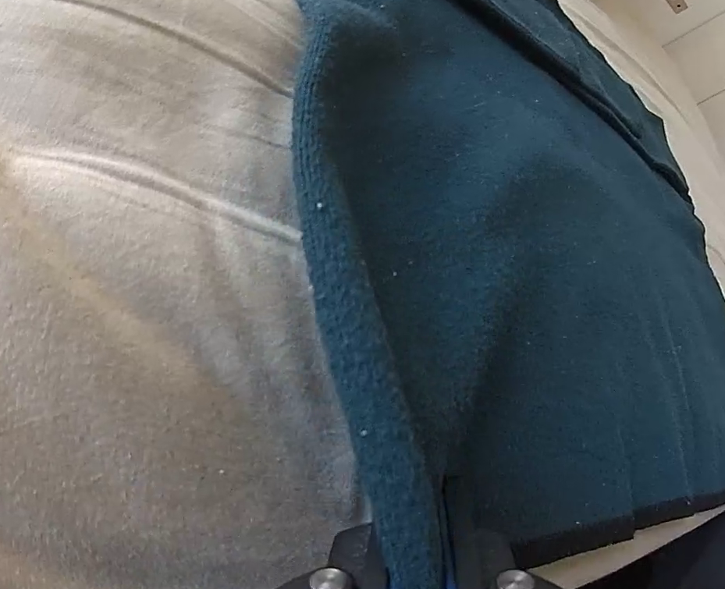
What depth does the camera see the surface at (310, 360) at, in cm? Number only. 12
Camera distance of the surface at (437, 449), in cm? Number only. 13
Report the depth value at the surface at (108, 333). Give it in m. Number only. 0.09
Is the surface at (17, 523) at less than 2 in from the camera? No.
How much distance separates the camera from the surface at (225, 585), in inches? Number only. 3
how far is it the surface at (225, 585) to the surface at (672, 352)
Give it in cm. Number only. 27
